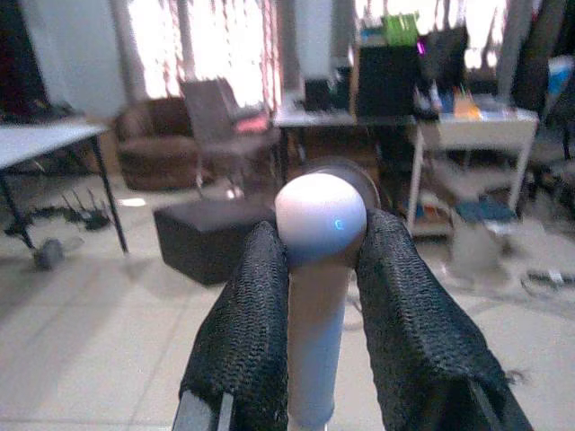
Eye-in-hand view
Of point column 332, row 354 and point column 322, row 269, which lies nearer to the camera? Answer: Point column 322, row 269.
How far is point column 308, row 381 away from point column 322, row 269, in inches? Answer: 1.8 inches.
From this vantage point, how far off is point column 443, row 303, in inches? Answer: 2.5 inches.
